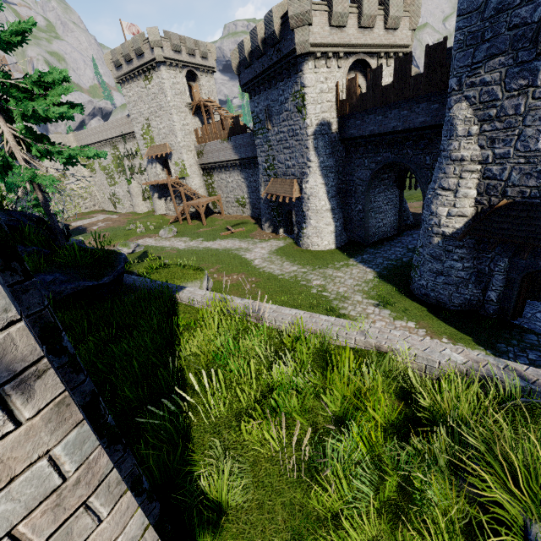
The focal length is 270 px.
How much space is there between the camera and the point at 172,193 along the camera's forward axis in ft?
134

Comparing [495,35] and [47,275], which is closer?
[47,275]

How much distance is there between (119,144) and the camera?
49938 millimetres

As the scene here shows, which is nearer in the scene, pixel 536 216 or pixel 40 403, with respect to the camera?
pixel 40 403

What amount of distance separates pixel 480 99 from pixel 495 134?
1532 mm

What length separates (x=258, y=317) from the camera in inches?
261

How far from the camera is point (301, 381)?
4.25 meters

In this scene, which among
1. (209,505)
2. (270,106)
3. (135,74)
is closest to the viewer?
(209,505)

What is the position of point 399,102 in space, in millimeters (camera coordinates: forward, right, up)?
(16359, 7796, 10148)

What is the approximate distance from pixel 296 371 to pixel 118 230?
42.3 meters

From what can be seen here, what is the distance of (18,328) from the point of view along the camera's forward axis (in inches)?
40.4

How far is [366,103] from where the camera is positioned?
18094 millimetres

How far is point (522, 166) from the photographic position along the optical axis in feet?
33.3

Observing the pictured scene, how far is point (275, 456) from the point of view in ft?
11.2

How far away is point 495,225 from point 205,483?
43.4 ft

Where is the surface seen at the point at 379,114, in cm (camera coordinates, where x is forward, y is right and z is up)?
(1778, 714, 1025)

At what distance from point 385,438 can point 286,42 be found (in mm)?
23498

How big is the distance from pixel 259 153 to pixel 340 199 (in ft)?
34.6

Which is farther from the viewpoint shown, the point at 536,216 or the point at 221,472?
the point at 536,216

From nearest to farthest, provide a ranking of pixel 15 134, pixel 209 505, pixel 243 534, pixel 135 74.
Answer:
pixel 243 534
pixel 209 505
pixel 15 134
pixel 135 74

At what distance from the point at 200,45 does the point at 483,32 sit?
40.2 metres

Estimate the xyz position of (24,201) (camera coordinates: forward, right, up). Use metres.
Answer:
(8.22, -7.46, 2.09)

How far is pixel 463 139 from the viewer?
11.4 meters
